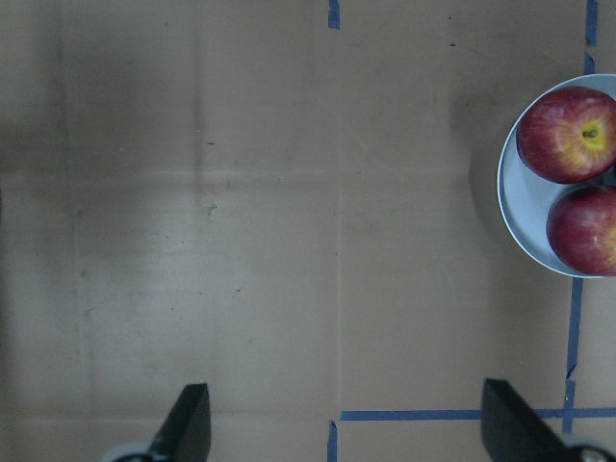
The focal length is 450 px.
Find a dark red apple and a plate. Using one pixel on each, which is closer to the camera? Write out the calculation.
Dark red apple: pixel (565, 135), depth ≈ 35.0 cm
Plate: pixel (526, 196), depth ≈ 41.4 cm
Depths: 35.0 < 41.4
Closer: dark red apple
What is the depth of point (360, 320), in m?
0.44
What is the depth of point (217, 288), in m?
0.43
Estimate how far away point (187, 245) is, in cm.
42.7
